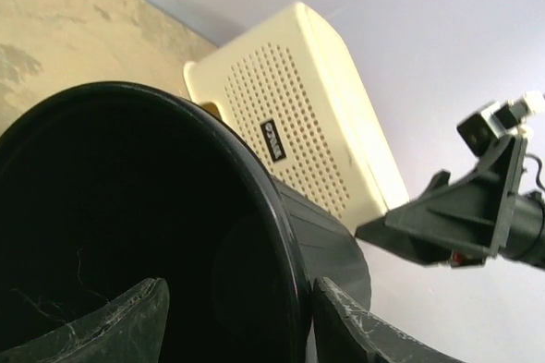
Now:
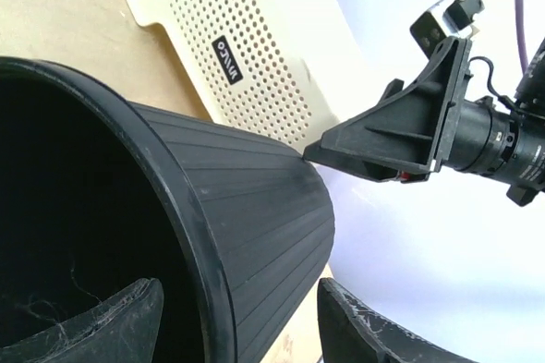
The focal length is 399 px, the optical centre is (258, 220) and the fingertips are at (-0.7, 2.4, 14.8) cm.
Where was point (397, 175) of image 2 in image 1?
[450, 258]
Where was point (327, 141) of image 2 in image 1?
[391, 219]
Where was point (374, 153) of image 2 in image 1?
[436, 234]
